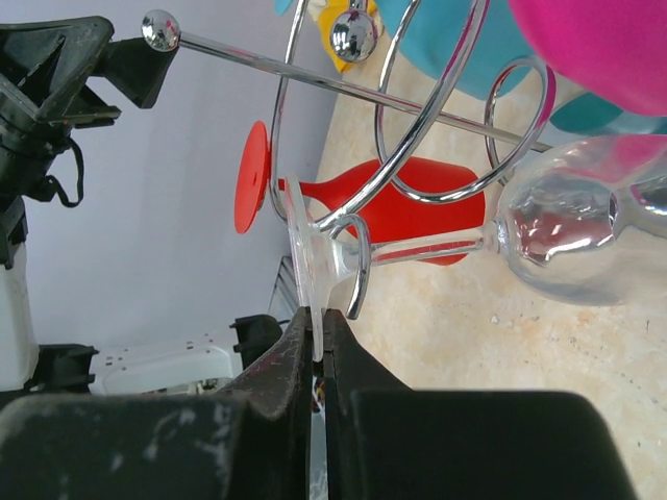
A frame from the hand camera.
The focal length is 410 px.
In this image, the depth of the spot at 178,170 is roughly 77.4 centimeters.
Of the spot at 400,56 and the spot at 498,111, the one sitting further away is the spot at 400,56.
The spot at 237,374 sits 56.9 centimeters from the camera.
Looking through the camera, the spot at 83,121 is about 33.6 centimeters away.
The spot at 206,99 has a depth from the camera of 74.5 centimeters.
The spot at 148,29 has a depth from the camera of 14.8 centimeters.
